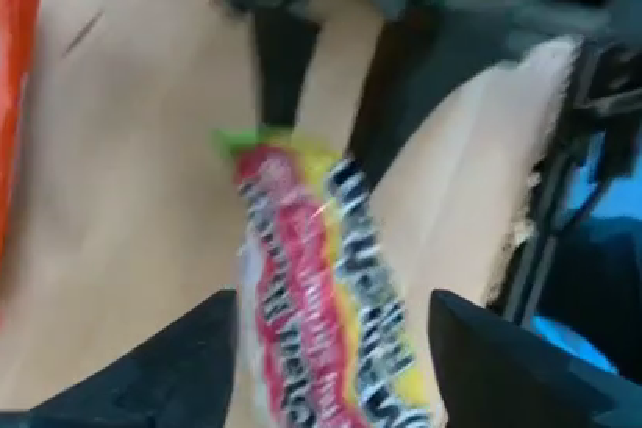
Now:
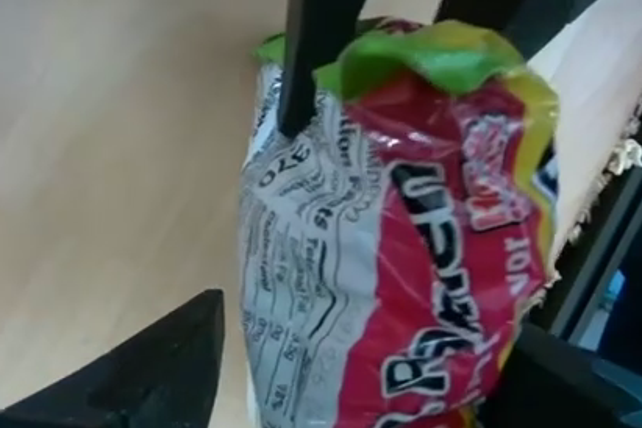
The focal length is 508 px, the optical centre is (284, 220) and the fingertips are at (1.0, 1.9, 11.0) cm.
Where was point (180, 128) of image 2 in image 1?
[191, 228]
